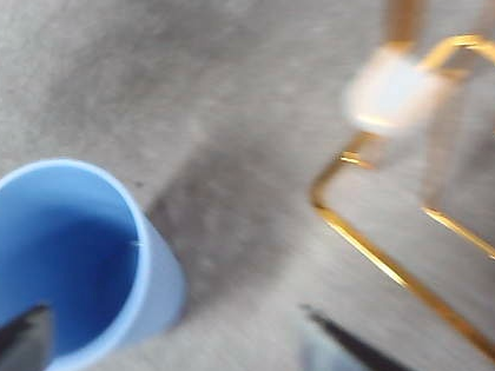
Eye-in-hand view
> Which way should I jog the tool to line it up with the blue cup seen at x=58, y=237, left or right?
Left for the blue cup seen at x=58, y=237.
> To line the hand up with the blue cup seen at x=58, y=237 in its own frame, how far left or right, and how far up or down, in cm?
The gripper should go 6.2 centimeters to the left and 3.5 centimeters down.
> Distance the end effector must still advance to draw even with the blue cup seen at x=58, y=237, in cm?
About 14.0 centimeters, forward only.
